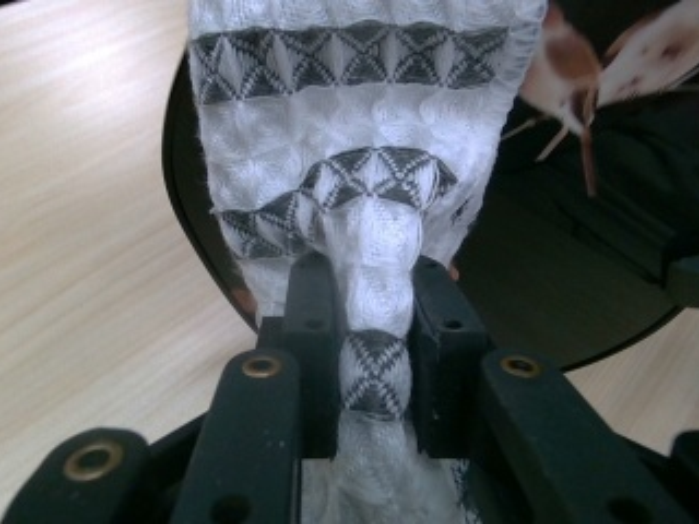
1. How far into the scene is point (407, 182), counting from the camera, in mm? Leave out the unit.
86
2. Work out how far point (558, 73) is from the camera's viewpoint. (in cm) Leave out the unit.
11.7
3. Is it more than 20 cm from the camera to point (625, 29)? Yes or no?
No.
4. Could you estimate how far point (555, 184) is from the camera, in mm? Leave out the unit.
144
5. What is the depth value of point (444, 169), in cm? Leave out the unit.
9.1
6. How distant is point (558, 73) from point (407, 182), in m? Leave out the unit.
0.059
